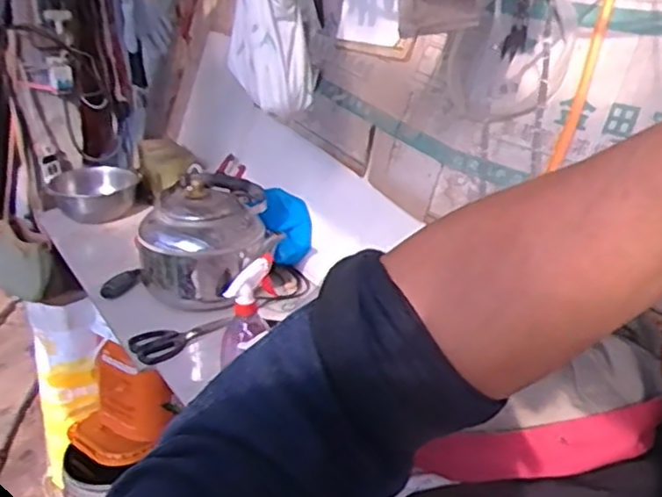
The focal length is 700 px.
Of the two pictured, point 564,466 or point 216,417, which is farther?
point 564,466

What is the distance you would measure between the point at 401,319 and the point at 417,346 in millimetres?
14

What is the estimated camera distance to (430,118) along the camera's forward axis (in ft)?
3.700

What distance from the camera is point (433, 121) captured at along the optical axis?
112.4 cm

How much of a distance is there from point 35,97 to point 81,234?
0.407 meters

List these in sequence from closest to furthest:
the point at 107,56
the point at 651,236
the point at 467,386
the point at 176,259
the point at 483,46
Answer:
the point at 651,236
the point at 467,386
the point at 483,46
the point at 176,259
the point at 107,56

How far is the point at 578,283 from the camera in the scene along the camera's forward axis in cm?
26.0

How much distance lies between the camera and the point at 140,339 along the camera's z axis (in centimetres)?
118.2

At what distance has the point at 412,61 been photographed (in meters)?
1.171

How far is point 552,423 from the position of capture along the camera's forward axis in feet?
2.240

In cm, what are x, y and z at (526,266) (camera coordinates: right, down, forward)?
(7.6, 0.7, 26.9)

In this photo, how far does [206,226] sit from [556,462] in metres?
0.767

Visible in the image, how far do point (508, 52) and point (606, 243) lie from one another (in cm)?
81.0

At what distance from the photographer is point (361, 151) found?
1.280 meters

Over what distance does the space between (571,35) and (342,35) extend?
1.687ft

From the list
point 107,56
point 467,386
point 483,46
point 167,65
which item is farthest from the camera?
point 167,65

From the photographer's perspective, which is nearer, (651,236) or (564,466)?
(651,236)

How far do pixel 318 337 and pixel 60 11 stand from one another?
1.625 meters

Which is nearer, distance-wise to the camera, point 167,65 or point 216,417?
point 216,417

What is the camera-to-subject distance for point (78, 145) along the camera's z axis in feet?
6.181

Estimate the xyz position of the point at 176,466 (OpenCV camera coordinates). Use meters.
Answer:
(-0.066, 0.093, 0.298)

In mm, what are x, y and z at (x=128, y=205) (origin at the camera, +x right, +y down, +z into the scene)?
(-514, -108, 1770)

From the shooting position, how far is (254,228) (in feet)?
4.081
